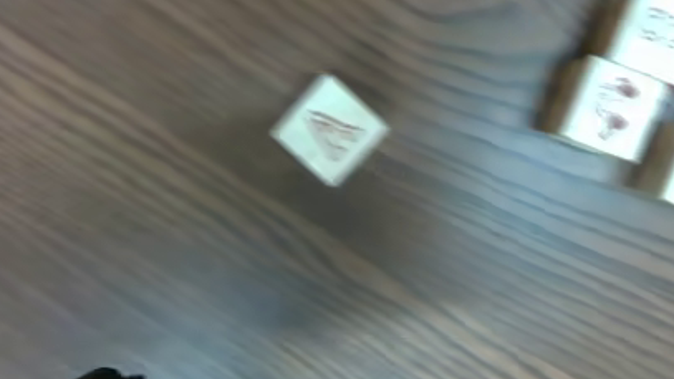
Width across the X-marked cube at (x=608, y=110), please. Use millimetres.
My estimate is 35 mm.
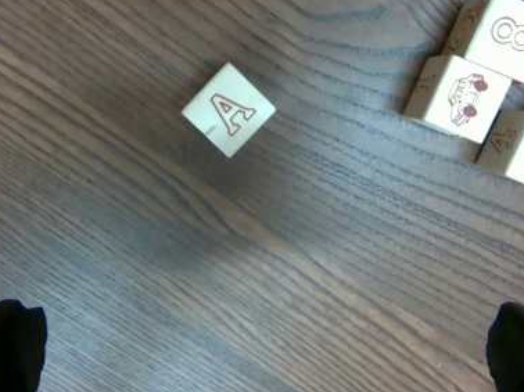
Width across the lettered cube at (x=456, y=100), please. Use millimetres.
My estimate is 37 mm.
